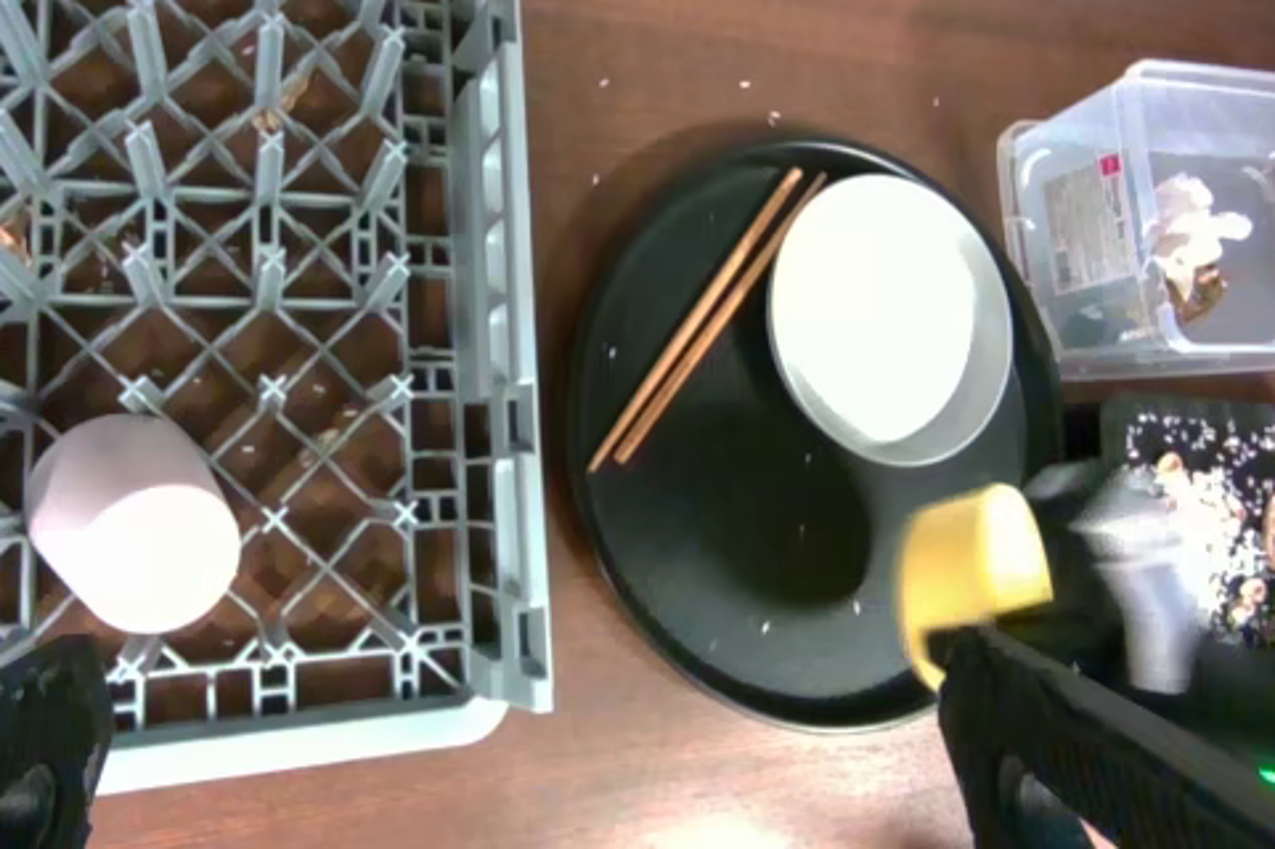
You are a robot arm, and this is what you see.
**If a report wrongly lists one of the bowl @ 886,309 or the cup as the smaller, which one does it list?
[A] the bowl
[B] the cup**
A

**Would it be wrong to call the cup the larger one compared with the bowl @ 886,309?
[A] yes
[B] no**
A

**To get rid of the bowl @ 886,309 with a single half-width crop, which side should I cut away, left or right?
[A] right
[B] left**
A

**Which side of the frame should the arm head for if it wants to avoid the cup: right or left?
[A] right
[B] left**
A

